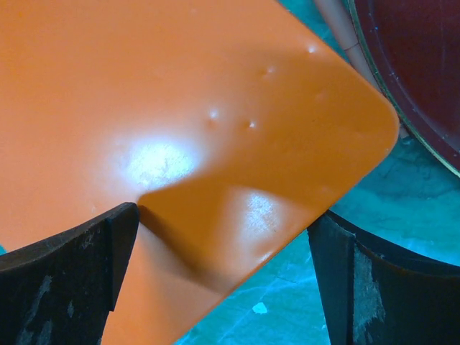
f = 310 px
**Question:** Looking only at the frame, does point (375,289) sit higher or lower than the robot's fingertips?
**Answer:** In the frame, point (375,289) appears lower than the robot's fingertips.

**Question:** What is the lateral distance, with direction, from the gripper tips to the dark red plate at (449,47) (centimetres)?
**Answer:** Roughly 11.1 centimetres right.

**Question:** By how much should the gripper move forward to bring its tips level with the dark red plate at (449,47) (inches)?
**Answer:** It's 2.5 inches.

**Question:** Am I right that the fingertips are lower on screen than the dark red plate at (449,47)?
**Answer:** Yes.

